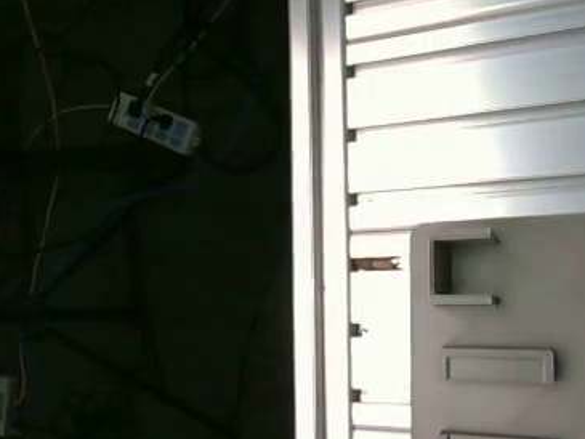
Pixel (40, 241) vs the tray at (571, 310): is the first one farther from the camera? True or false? True.
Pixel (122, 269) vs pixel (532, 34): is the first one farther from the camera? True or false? True.
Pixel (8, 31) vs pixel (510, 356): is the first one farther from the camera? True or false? True.
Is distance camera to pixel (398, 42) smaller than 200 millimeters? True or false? False.
